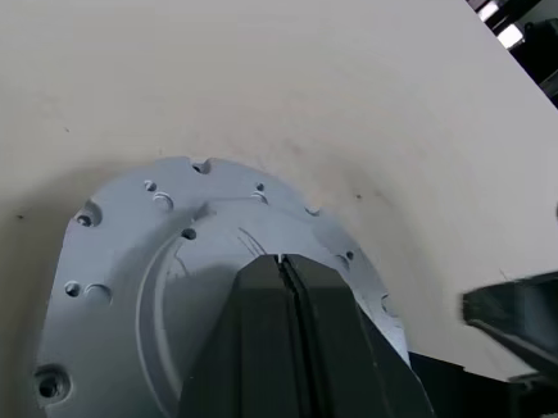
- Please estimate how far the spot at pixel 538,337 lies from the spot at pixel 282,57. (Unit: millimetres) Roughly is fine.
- 197 mm
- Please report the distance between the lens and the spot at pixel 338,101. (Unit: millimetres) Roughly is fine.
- 265 mm
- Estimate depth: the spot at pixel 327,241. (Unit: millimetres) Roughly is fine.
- 137 mm
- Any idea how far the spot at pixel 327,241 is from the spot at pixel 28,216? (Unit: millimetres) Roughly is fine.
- 79 mm
